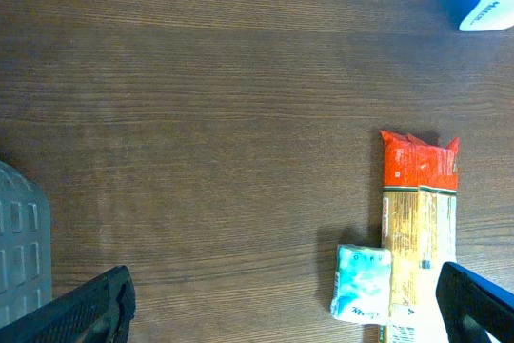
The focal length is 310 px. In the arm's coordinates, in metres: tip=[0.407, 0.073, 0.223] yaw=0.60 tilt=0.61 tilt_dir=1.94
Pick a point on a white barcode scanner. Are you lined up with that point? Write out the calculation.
White barcode scanner: at (494, 14)
Where the gripper would land if it went straight down: (250, 233)
Gap right in the image ≈ 0.286 m
Gap up in the image ≈ 0.264 m
Image right, in the arm's axes = (cos(yaw), sin(yaw)) = (cos(0.60), sin(0.60)) = (0.825, 0.565)
Image up, in the arm's axes = (-sin(yaw), cos(yaw)) = (-0.565, 0.825)
Move = gap right × image right + gap up × image up = 0.286 × (0.825, 0.565) + 0.264 × (-0.565, 0.825) = (0.087, 0.379) m
New position = tip + move = (0.407, 0.073) + (0.087, 0.379) = (0.494, 0.452) m
Length of the move = √(0.087² + 0.379²) = 0.389 m
Lined up (within 0.02 m)? 0.389 ≥ 0.02, so no
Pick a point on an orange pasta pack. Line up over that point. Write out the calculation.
Orange pasta pack: at (421, 171)
Where the gripper would land if it went straight down: (250, 233)
Gap right in the image ≈ 0.179 m
Gap up in the image ≈ 0.069 m
Image right, in the arm's axes = (cos(yaw), sin(yaw)) = (cos(0.60), sin(0.60)) = (0.825, 0.565)
Image up, in the arm's axes = (-sin(yaw), cos(yaw)) = (-0.565, 0.825)
Move = gap right × image right + gap up × image up = 0.179 × (0.825, 0.565) + 0.069 × (-0.565, 0.825) = (0.109, 0.158) m
New position = tip + move = (0.407, 0.073) + (0.109, 0.158) = (0.516, 0.231) m
Length of the move = √(0.109² + 0.158²) = 0.192 m
Lined up before the move (within 0.02 m)? 0.192 ≥ 0.02, so no
